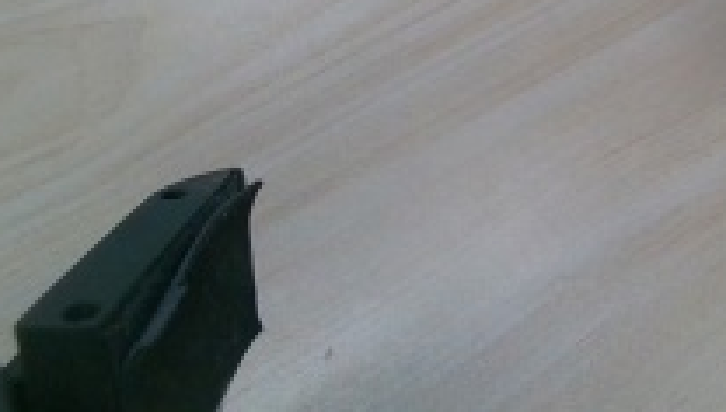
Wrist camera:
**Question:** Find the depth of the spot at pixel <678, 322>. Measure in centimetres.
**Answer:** Depth: 14 centimetres.

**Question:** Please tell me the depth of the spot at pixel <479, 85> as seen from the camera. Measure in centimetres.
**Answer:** Roughly 17 centimetres.

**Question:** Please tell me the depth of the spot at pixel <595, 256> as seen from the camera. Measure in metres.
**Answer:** Somewhere near 0.15 metres.

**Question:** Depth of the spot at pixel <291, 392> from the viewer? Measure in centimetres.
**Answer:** 14 centimetres.

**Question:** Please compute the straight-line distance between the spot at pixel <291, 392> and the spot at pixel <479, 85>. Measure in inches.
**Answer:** approx 3 inches

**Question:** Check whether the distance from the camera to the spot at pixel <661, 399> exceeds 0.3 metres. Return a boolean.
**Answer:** false

